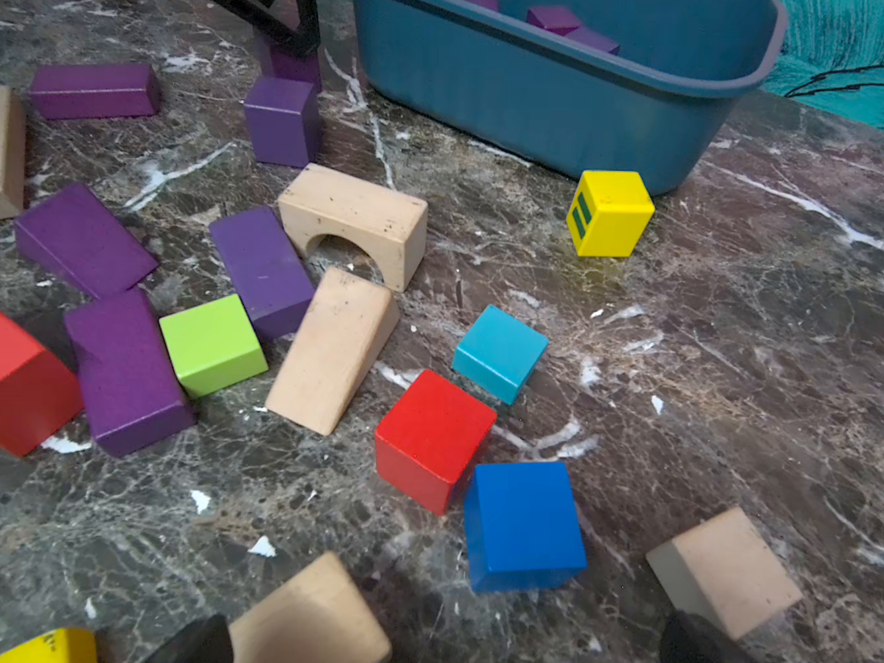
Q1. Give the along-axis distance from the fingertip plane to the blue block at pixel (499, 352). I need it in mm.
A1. 105 mm

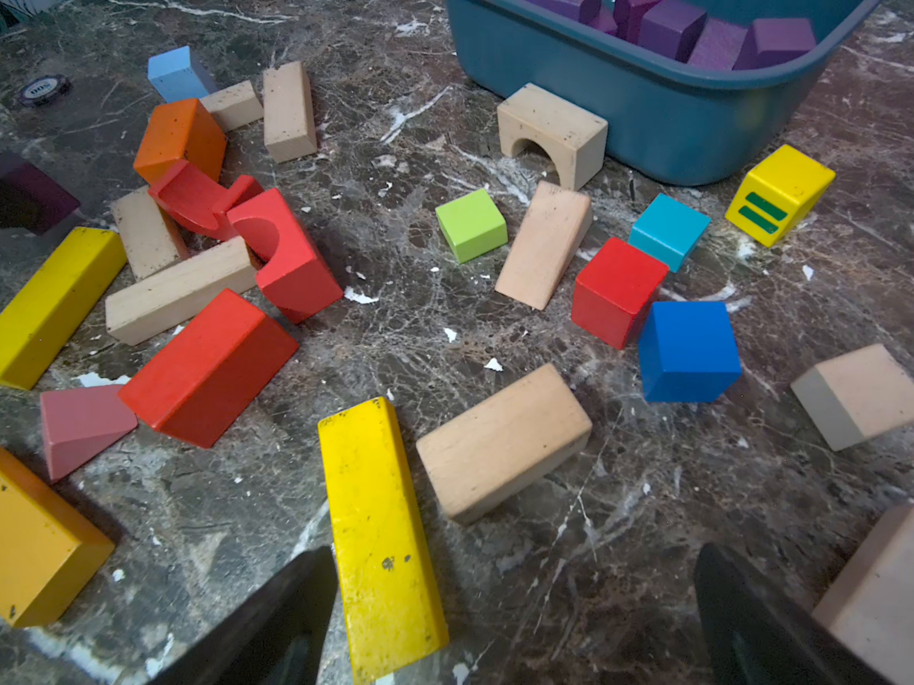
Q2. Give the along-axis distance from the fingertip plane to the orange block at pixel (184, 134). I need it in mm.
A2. 206 mm

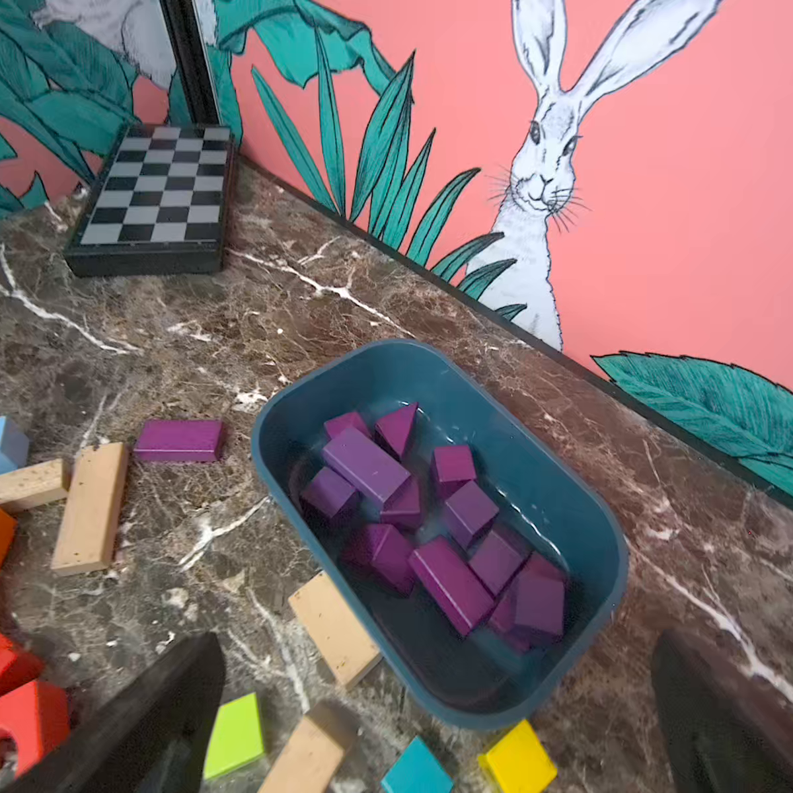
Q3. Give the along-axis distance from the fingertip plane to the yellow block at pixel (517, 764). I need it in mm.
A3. 73 mm

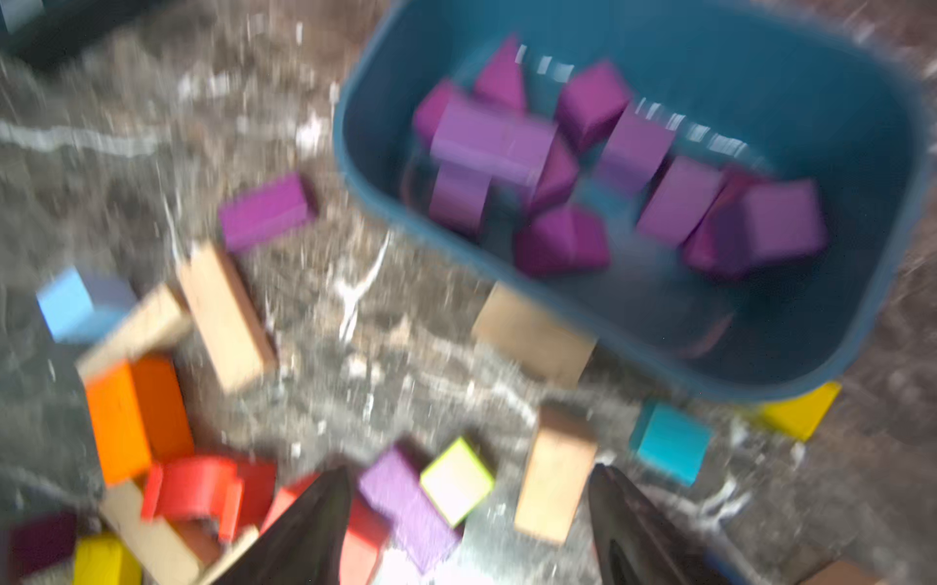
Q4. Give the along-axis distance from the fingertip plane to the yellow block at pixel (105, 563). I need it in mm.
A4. 42 mm

